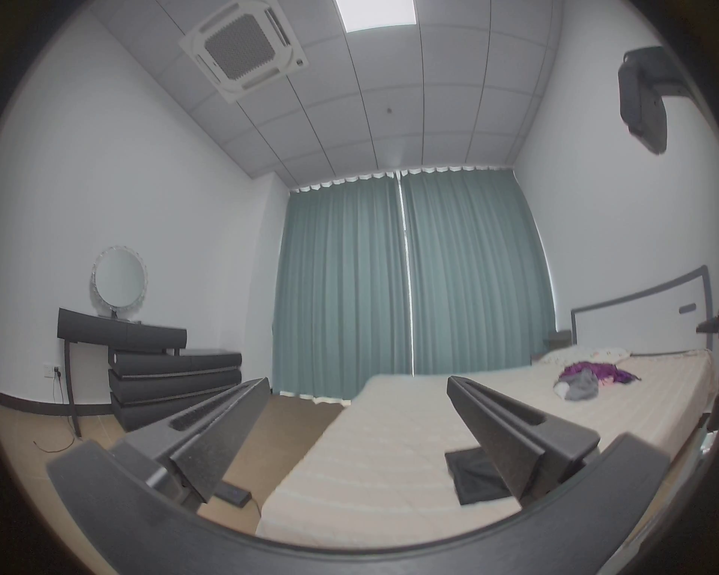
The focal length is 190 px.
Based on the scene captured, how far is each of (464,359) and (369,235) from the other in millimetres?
1722

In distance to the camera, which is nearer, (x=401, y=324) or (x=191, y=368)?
(x=191, y=368)

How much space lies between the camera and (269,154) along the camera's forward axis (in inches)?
79.39

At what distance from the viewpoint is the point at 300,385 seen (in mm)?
2066

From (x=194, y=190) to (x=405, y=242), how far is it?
7.892 feet

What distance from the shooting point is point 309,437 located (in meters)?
1.177

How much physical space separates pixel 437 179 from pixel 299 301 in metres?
2.366

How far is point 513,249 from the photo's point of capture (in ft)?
5.971

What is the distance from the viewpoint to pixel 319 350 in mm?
2105

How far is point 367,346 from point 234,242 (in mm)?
2049

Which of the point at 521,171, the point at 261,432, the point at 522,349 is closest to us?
the point at 261,432

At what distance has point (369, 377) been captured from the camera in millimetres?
1909

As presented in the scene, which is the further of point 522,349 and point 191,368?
point 522,349

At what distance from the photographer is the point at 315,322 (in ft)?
7.180

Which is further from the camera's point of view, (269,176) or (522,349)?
(269,176)

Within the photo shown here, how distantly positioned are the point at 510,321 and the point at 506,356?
1.189 feet

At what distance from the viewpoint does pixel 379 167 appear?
7.701 ft

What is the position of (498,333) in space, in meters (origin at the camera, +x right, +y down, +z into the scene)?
(1.429, 0.466, 1.692)

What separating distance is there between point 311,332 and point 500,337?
6.726ft

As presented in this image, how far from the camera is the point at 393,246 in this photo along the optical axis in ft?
7.070

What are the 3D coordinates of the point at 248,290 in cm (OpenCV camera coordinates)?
(-118.6, 2.8, 193.6)

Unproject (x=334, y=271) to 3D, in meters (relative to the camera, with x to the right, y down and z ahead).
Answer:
(-0.282, -0.190, 2.275)

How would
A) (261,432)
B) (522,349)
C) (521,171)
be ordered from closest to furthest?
(261,432) → (522,349) → (521,171)
